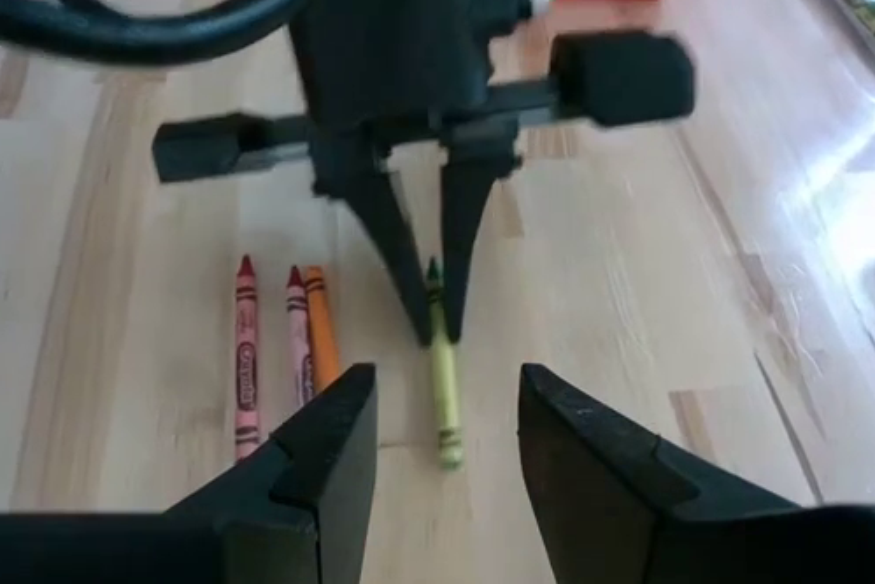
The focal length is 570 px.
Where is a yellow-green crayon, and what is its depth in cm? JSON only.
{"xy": [446, 383], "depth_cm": 22.2}
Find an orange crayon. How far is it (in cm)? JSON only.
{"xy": [325, 348], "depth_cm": 22.8}
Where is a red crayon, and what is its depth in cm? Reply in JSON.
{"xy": [246, 428], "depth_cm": 20.9}
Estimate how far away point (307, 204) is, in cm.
27.0
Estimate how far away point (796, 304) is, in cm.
25.4
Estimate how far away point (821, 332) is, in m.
0.25
